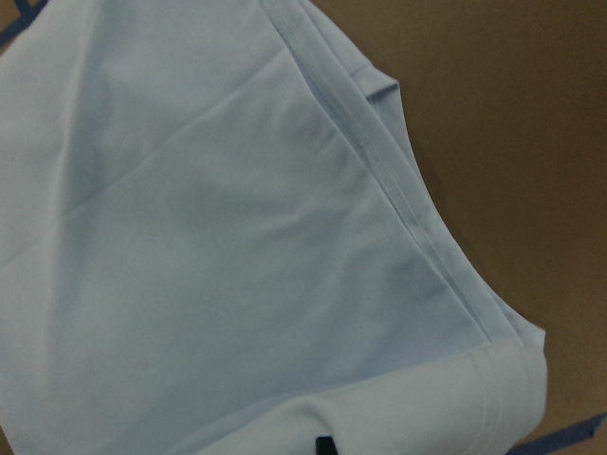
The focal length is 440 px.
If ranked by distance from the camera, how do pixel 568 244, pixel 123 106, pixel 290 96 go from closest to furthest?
pixel 568 244 < pixel 290 96 < pixel 123 106

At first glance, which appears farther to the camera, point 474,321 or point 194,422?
point 194,422

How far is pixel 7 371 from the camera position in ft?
1.036

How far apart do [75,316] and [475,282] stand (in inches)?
10.34

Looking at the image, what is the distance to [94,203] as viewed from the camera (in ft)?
0.984

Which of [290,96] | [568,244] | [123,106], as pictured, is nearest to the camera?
[568,244]

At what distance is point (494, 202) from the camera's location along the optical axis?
244 mm

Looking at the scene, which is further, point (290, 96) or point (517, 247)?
point (290, 96)

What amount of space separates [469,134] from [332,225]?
0.093 metres

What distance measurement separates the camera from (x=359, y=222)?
0.260 m

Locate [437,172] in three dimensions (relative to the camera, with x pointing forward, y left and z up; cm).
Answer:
(25.1, -7.6, 3.0)

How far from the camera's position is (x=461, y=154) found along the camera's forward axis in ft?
0.815

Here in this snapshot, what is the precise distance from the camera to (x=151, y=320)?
289mm

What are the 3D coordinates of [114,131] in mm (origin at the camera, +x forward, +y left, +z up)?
(296, 129, 64)

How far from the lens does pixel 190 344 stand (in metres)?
0.283

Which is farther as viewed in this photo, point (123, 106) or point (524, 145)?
point (123, 106)

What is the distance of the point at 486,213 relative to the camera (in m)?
0.245

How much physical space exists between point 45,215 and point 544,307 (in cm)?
32.6

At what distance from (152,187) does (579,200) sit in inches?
10.02

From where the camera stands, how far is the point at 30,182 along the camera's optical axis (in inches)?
12.27

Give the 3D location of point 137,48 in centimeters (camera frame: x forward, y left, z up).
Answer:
(29.0, 11.0, 11.8)

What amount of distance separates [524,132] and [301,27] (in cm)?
14.3

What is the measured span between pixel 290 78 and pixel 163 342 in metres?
0.188
